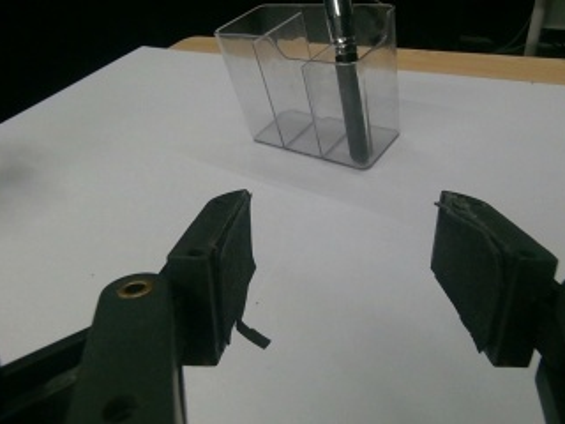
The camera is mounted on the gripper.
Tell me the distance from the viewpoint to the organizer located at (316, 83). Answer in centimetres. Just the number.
26.3

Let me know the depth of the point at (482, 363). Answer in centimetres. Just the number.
17.3

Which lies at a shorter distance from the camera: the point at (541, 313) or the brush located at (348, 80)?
point at (541, 313)

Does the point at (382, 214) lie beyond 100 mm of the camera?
yes

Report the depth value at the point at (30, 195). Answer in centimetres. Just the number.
39.0

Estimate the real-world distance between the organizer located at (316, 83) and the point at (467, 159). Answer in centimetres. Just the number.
12.4

